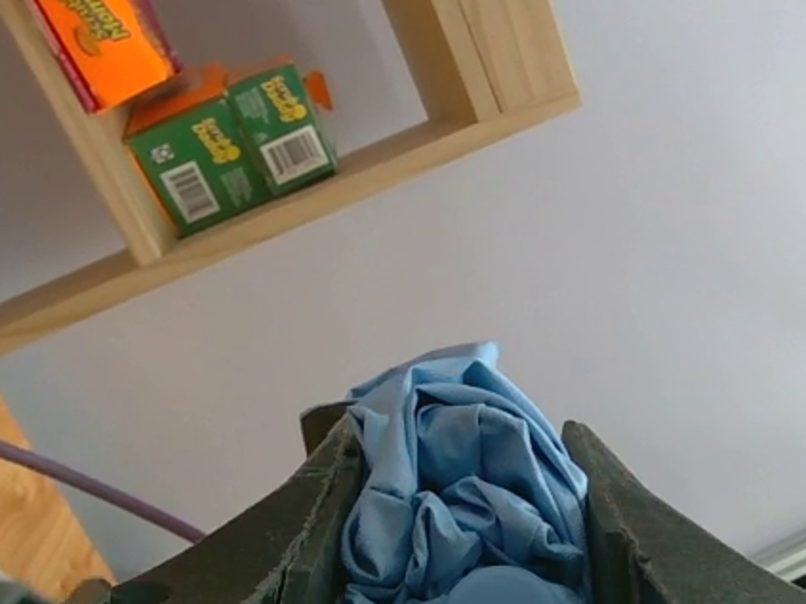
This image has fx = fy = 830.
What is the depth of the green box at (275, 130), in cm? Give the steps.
Real span ~ 4.7 cm
Edges: (248, 142), (319, 114)
Span in pixels = sqrt((319 - 248)**2 + (142 - 114)**2) = 76 px
Depth = focal length * real span / span in pixels = 830 * 4.7 / 76 = 51.3 cm
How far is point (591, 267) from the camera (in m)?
0.795
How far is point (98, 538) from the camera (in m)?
0.750
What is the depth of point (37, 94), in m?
0.642
